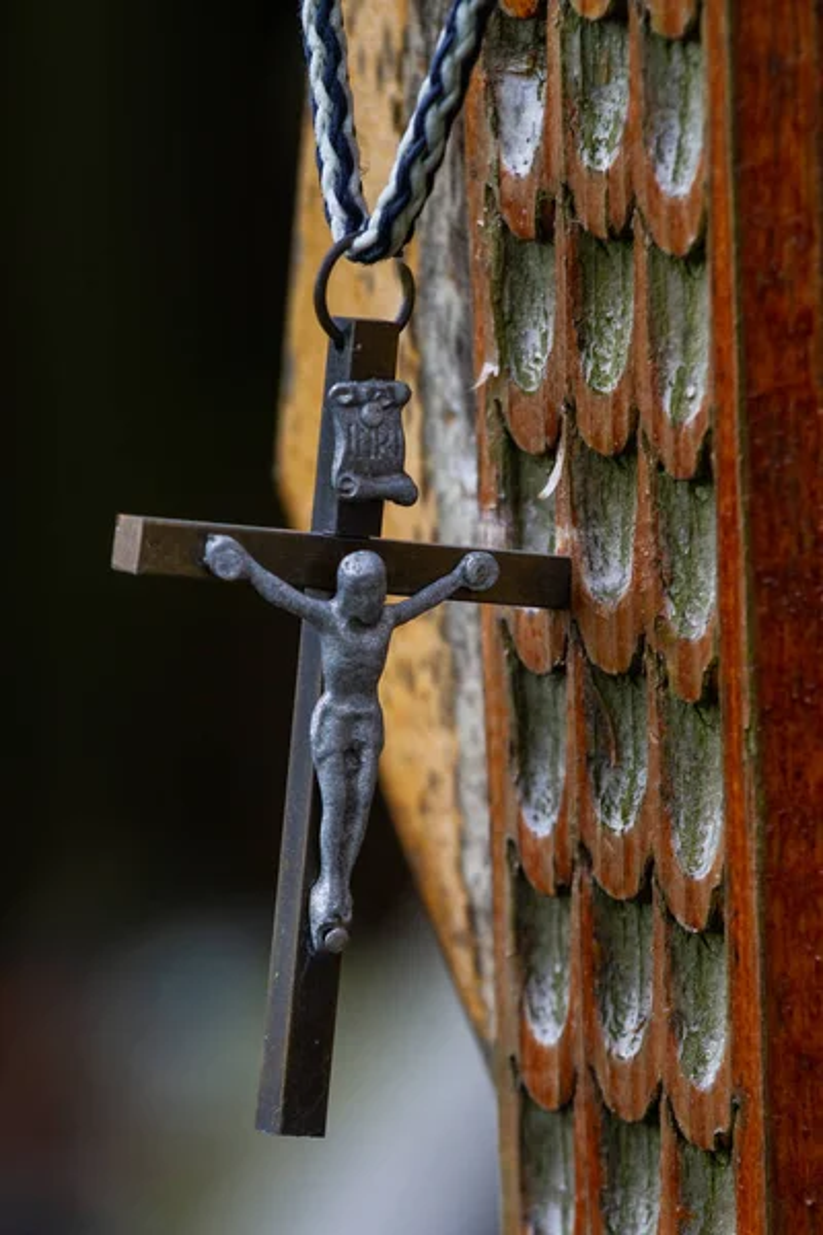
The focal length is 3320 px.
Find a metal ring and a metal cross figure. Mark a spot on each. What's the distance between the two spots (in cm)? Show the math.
Metal ring: at (326, 287), depth ≈ 32.8 cm
Metal cross figure: at (336, 669), depth ≈ 32.3 cm
Difference across the image ≈ 3.8 cm
Depth difference = 32.8 - 32.3 = 0.5 cm
Total distance = √(difference across the image² + depth difference²) = √(3.8² + 0.5²) = 3.8 cm
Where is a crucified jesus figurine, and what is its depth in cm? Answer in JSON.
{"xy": [346, 700], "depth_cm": 32.3}
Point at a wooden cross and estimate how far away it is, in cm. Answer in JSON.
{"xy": [299, 830], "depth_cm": 33.0}
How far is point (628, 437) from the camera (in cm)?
32.6
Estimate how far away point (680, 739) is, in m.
0.323
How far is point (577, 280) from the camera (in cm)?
33.3
